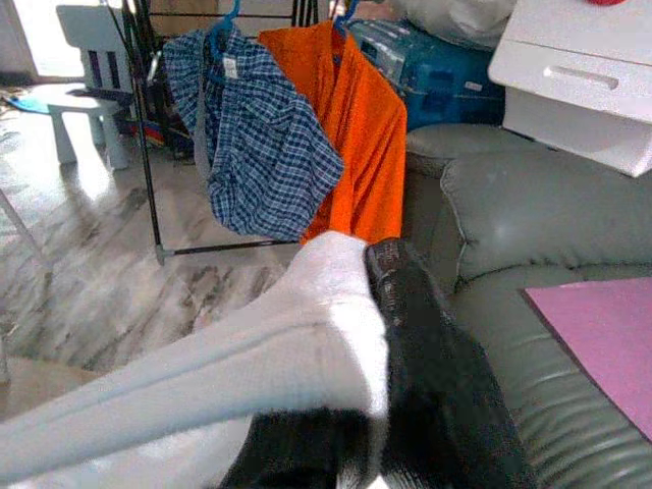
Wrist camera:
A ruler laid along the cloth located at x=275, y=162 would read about 398 mm.
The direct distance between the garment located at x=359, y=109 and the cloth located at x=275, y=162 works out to 189 mm.
